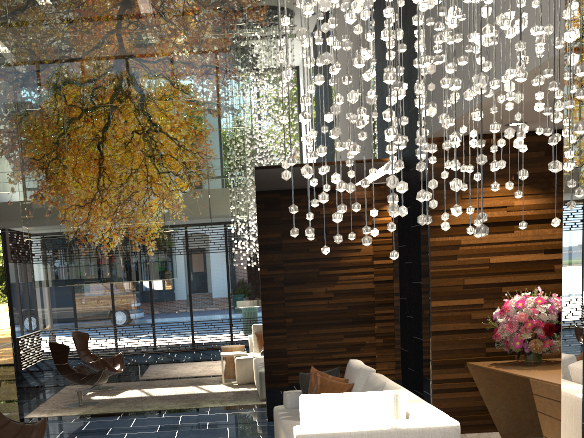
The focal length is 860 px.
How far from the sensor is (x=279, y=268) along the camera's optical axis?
12.6 meters

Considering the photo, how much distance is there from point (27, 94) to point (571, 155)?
6376 mm

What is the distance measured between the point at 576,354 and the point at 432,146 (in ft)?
5.58

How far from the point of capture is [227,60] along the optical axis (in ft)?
28.9

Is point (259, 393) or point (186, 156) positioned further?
point (259, 393)

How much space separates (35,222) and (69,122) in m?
1.01

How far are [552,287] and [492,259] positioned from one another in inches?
25.3

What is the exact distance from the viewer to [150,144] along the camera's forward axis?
8.70m

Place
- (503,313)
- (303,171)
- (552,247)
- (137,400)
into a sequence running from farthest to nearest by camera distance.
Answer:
1. (137,400)
2. (552,247)
3. (503,313)
4. (303,171)

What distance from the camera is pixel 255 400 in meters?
9.54

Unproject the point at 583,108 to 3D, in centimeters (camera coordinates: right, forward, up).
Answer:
(153, 500, 55)

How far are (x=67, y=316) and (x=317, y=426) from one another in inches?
189

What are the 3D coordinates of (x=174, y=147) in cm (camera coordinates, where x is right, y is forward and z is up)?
(-115, 871, 67)

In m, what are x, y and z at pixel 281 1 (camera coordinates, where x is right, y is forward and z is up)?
(-0.12, 8.88, 1.99)

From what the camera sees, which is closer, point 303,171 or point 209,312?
point 303,171

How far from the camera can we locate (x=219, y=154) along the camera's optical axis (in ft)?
28.7

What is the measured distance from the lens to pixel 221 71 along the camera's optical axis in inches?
346

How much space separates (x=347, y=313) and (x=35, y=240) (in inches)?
212

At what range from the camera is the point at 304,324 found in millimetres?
12564

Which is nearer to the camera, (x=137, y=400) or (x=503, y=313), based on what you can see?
(x=503, y=313)

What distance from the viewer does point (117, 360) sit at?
9.44 m

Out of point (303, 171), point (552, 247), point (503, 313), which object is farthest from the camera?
point (552, 247)

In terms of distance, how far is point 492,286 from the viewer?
27.7ft
